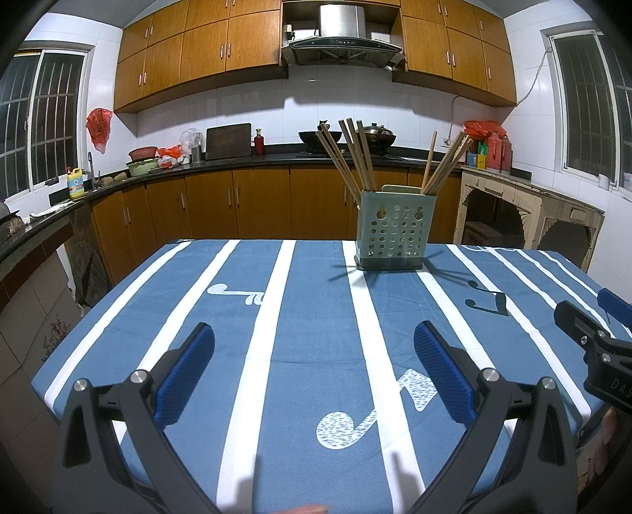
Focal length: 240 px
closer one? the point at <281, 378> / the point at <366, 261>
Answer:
point at <281, 378>
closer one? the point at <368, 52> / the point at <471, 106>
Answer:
point at <368, 52>
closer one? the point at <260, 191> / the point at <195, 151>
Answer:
point at <260, 191>
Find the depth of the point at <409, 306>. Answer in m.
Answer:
0.34
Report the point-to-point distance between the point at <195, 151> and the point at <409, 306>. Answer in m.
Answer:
2.19
